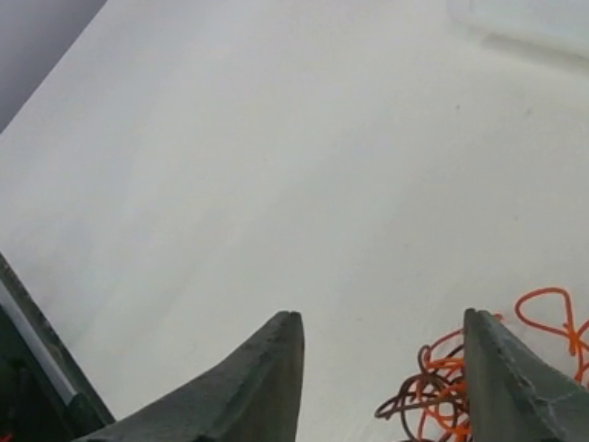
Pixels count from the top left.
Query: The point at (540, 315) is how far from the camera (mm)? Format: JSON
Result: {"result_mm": 287}
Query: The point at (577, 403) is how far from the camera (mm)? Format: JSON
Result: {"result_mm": 85}
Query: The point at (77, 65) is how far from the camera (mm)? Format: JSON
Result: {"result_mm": 652}
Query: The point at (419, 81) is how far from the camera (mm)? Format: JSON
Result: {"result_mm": 395}
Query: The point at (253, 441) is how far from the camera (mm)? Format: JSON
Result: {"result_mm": 86}
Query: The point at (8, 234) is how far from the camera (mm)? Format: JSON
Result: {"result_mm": 586}
